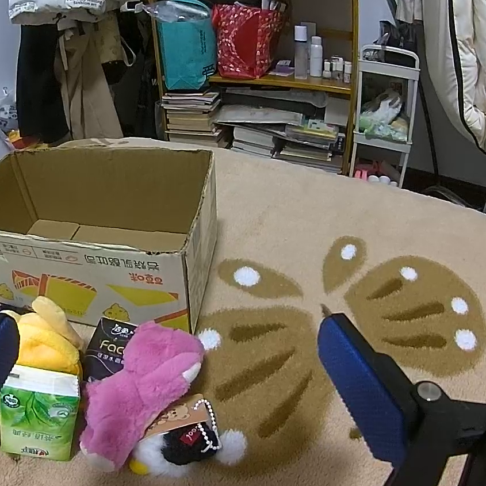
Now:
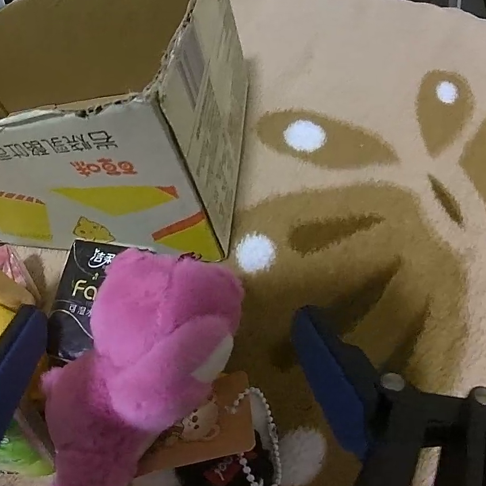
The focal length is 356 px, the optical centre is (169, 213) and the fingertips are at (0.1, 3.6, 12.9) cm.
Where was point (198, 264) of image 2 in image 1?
[185, 333]
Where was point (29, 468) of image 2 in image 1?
[59, 448]
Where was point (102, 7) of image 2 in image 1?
[137, 172]
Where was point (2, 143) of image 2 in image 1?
[96, 255]
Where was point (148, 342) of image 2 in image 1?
[161, 361]
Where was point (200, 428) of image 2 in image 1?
[178, 416]
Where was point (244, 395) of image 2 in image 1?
[201, 402]
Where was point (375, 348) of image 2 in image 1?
[277, 393]
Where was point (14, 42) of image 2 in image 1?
[65, 174]
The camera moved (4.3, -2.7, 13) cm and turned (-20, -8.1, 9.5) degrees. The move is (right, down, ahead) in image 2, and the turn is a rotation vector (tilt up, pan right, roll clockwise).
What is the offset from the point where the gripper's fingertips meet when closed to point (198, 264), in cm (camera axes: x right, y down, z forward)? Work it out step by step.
Same point in image 1: (185, 333)
Lens distortion: too large to triangulate
Depth by eye ~ 12.4 cm
Right of the camera = (x - centre x) * depth / focal length = (198 - 169) * 12.4 / 356 = 1.0 cm
Down from the camera = (y - centre y) * depth / focal length = (264 - 213) * 12.4 / 356 = 1.8 cm
From the fingertips = (right, down, depth) - fingertips = (1.0, 1.8, 12.4) - (0.1, 3.6, 12.9) = (0.9, -1.8, -0.5) cm
Between the fingers? no
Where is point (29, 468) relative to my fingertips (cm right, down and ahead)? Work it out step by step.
Same point in image 1: (59, 448)
Lens distortion: large, but it has little effect on this depth
Without the rotation = (59, 448) rotated by (20, 8.1, -9.5) degrees = (148, 303)
Disparity in y = 303 - 468 = -165 px
Pixels from centre = 303 - 213 = 90 px
Depth = (focal length * move down - pixels from centre * move ahead) / disparity = (356 * (-2.7) - 90 * 13) / (-165) = (-961.2 - 1170) / (-165) = -2131.2 / (-165) = 12.9 cm
Right of the camera ~ -6.8 cm
Down from the camera ~ 12.3 cm
From the fingertips = (right, down, depth) - fingertips = (-6.8, 12.3, 12.9) - (0.1, 3.6, 12.9) = (-6.9, 8.7, 0.0) cm
Between the fingers? no
